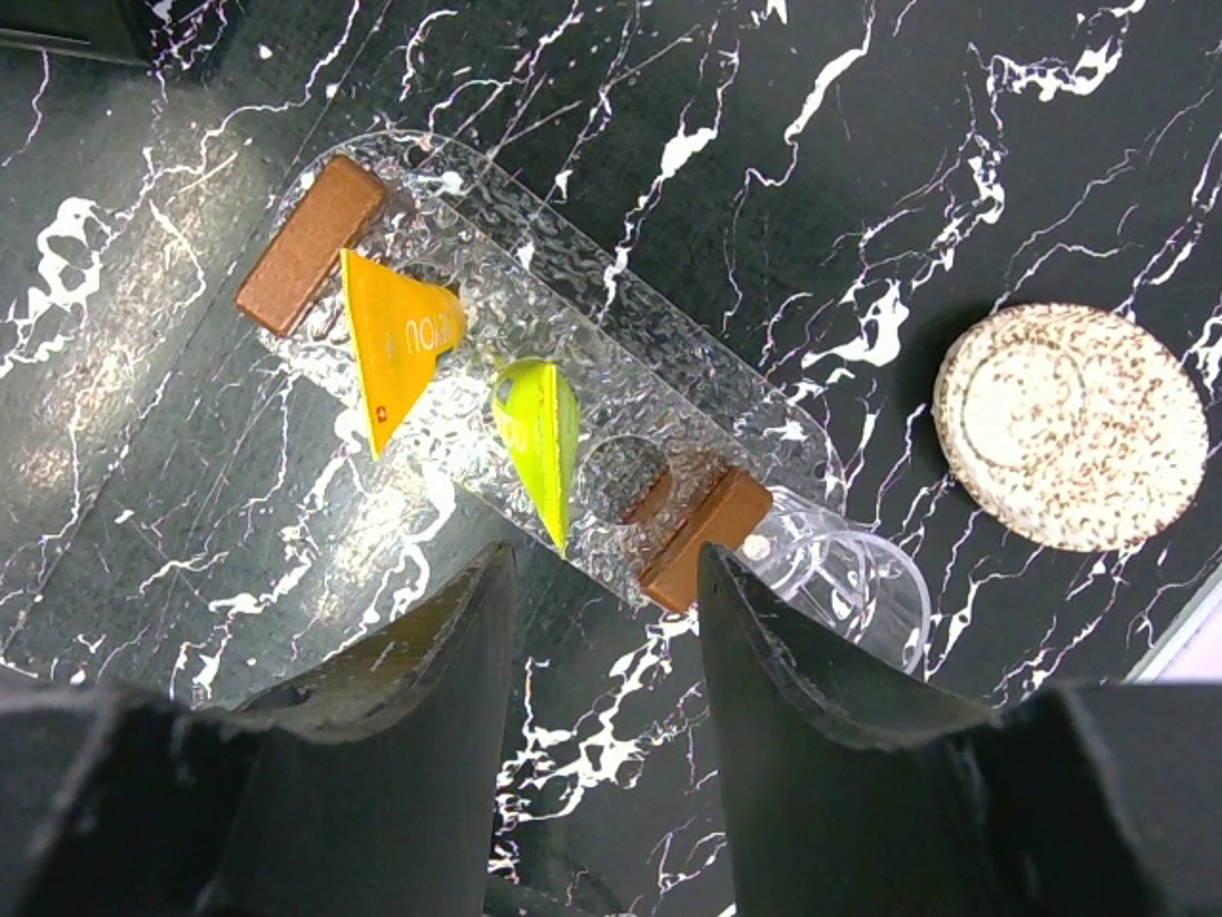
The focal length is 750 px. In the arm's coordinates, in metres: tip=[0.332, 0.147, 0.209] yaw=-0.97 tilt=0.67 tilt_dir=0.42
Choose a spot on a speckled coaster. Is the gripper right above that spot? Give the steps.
Speckled coaster: pixel (1066, 415)
Going straight down, the gripper lands at: (551, 416)
Error right in the image ≈ 0.259 m
Error up in the image ≈ -0.006 m
Image right, in the arm's axes = (cos(yaw), sin(yaw)) = (cos(-0.97), sin(-0.97)) = (0.565, -0.825)
Image up, in the arm's axes = (-sin(yaw), cos(yaw)) = (0.825, 0.565)
Move = error right × image right + error up × image up = 0.259 × (0.565, -0.825) + (-0.006) × (0.825, 0.565) = (0.141, -0.217) m
Target = tip + move = (0.332, 0.147) + (0.141, -0.217) = (0.473, -0.070) m
Distance to move = √(0.141² + (-0.217)²) = 0.259 m
Lined up (within 0.02 m)? 0.259 ≥ 0.02, so no
